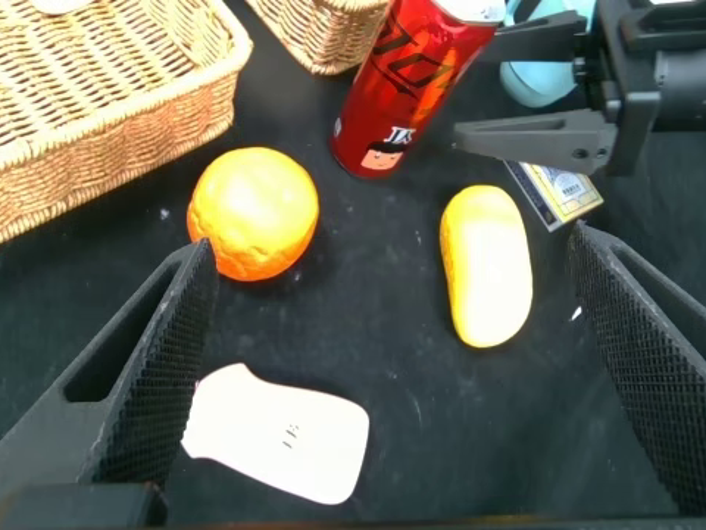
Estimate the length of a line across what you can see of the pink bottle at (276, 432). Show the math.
Real span ≈ 4.9 cm
Edges: (260, 481), (292, 387)
Span in the image = √((292 - 260)² + (481 - 387)²) = 99 px
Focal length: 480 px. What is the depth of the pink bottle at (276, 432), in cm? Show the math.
Depth = focal length × real span / span in the image = 480 × 4.9 / 99 = 23.8 cm
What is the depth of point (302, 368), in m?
0.29
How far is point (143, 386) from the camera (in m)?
0.08
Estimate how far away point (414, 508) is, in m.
0.28
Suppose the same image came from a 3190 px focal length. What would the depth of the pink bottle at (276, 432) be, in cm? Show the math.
Depth = focal length × real span / span in the image = 3190 × 4.9 / 99 = 157.9 cm
